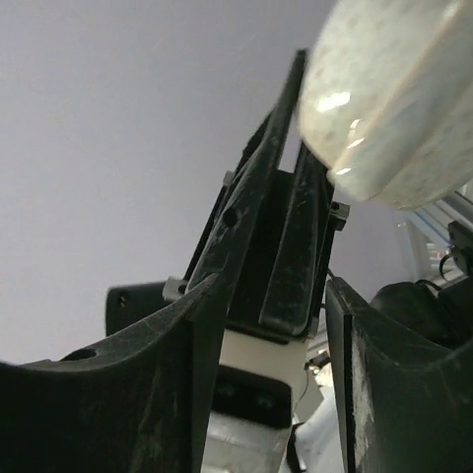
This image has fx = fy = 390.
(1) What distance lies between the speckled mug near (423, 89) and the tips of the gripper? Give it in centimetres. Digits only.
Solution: 8
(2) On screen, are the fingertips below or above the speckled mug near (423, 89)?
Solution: below
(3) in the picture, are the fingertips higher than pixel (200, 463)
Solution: yes
